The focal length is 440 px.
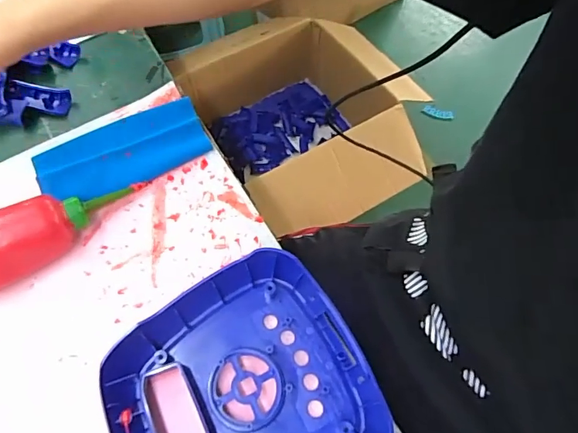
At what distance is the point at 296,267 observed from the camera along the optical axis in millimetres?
355

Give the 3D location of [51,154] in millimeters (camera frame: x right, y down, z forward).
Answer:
(-245, -65, 424)

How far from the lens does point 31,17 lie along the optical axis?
0.296m

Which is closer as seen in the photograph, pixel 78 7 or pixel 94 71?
pixel 78 7

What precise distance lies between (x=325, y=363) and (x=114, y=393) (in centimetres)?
15.9

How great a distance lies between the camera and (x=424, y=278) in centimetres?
47.4

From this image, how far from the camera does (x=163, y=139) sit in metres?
0.432

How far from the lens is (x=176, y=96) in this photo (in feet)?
1.547

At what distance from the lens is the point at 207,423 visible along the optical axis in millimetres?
324

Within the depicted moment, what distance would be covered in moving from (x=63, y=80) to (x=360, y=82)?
960 mm

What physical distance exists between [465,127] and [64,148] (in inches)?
41.20

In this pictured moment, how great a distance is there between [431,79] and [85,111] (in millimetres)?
933

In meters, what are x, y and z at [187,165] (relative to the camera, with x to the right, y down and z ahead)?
(-0.104, -0.053, 0.434)

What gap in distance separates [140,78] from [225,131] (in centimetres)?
76.8

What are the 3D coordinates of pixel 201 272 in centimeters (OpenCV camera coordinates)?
(-7.9, 4.9, 38.4)

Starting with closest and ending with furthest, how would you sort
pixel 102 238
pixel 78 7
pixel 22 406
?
pixel 78 7
pixel 22 406
pixel 102 238

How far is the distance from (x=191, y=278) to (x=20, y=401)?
0.165 meters

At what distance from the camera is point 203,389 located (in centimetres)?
34.0

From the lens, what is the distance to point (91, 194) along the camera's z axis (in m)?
0.414

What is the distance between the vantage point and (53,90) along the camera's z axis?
0.462 m

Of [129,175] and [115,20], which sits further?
[129,175]

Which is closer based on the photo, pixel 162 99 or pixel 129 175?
pixel 129 175

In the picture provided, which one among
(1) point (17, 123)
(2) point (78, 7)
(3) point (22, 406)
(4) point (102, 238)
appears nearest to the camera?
(2) point (78, 7)
